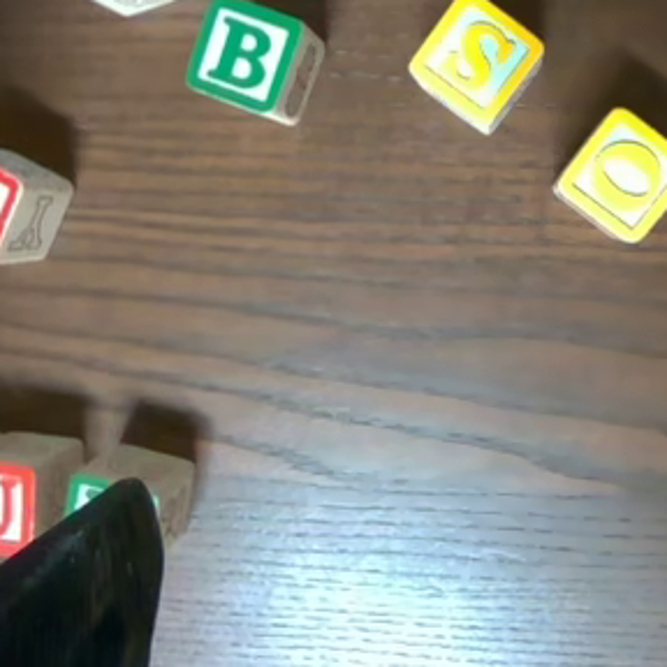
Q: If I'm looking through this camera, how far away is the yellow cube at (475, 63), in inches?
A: 8.6 in
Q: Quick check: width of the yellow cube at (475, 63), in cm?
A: 3.1 cm
